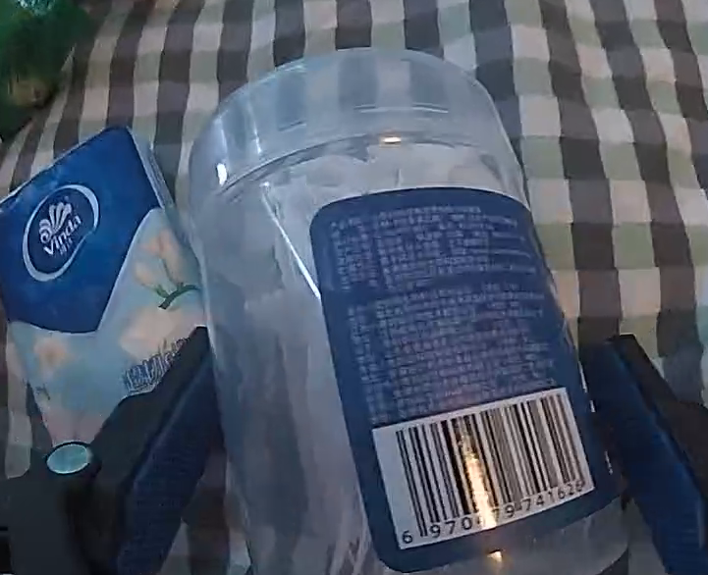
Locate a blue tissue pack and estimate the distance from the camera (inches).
(93, 258), 4.9 inches

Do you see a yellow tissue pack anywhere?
no

